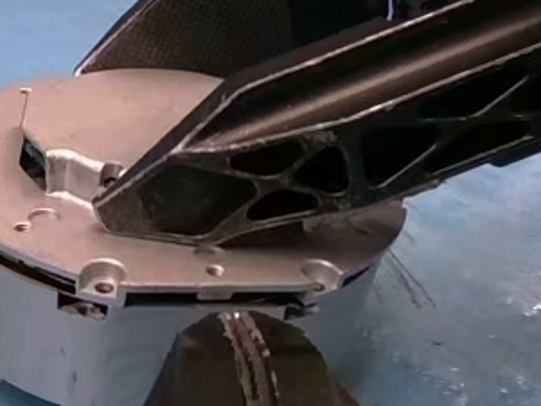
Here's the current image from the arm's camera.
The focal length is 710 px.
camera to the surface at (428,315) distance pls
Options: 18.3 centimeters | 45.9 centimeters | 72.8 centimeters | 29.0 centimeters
18.3 centimeters
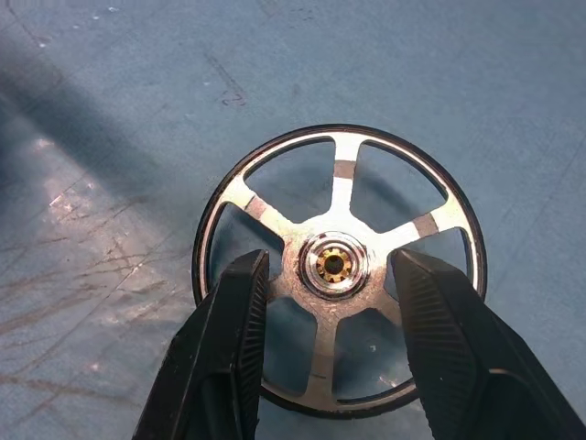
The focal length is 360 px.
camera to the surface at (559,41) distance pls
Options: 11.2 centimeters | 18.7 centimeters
18.7 centimeters
